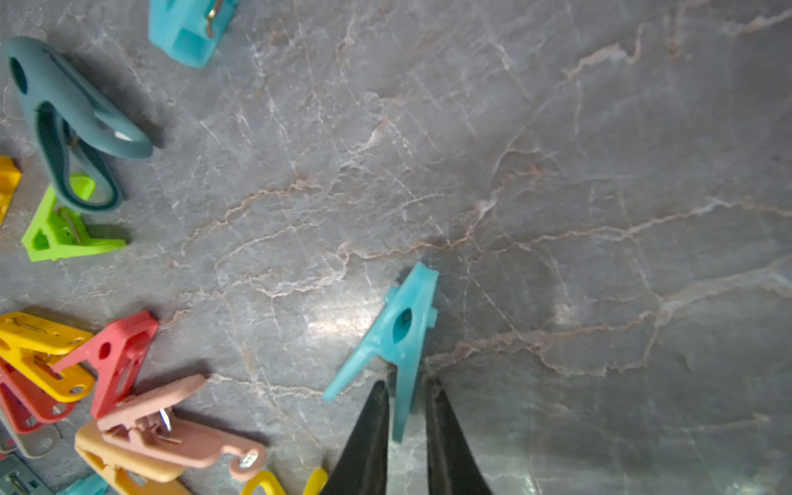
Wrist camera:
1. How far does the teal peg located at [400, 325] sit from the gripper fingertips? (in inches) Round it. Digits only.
1
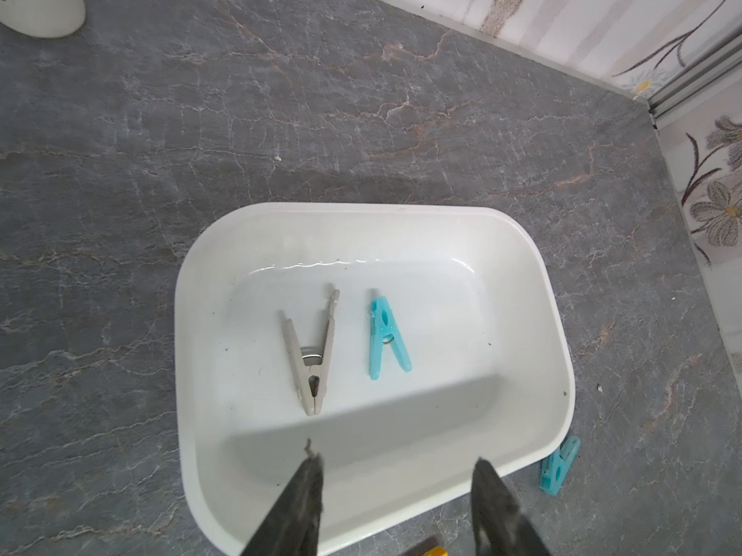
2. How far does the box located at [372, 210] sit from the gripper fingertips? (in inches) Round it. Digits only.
6
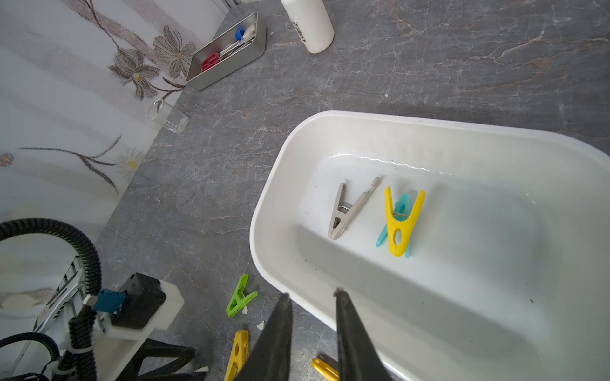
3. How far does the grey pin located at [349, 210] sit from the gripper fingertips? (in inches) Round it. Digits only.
5
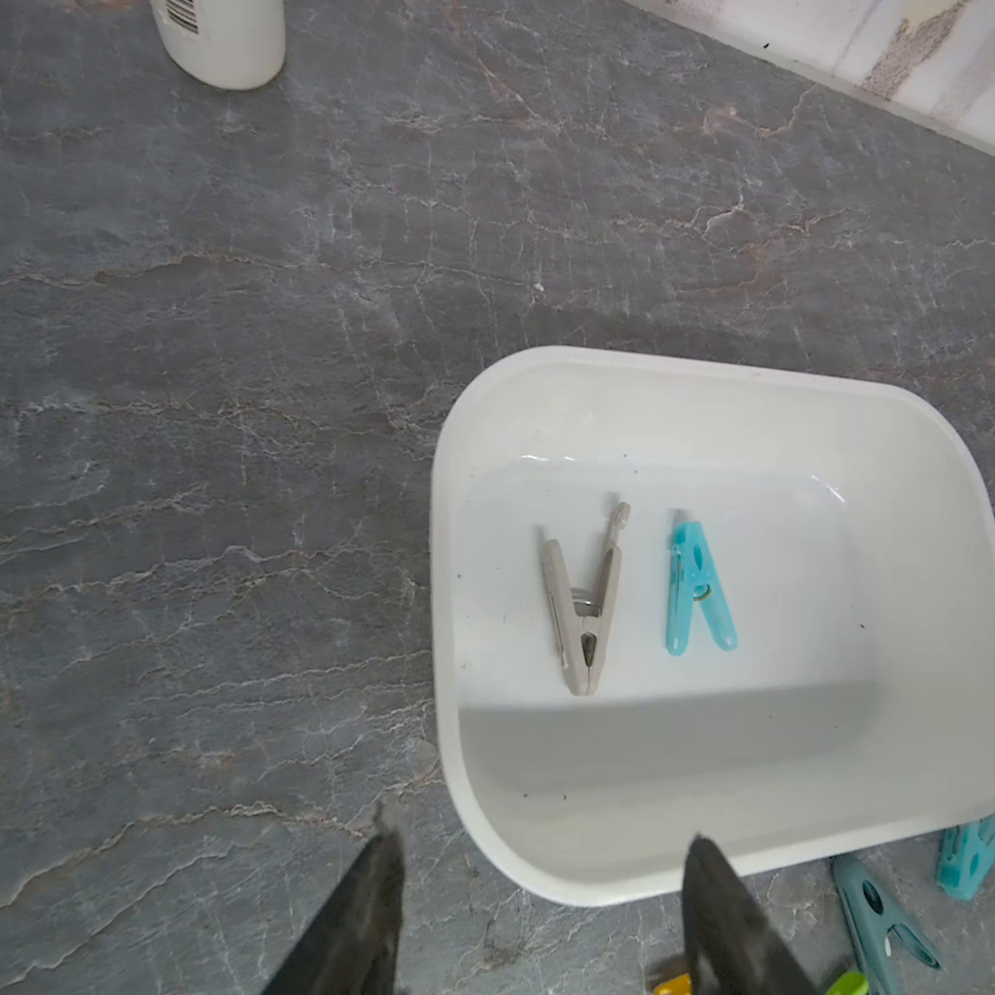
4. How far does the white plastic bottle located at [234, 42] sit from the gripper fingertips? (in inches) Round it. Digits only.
12
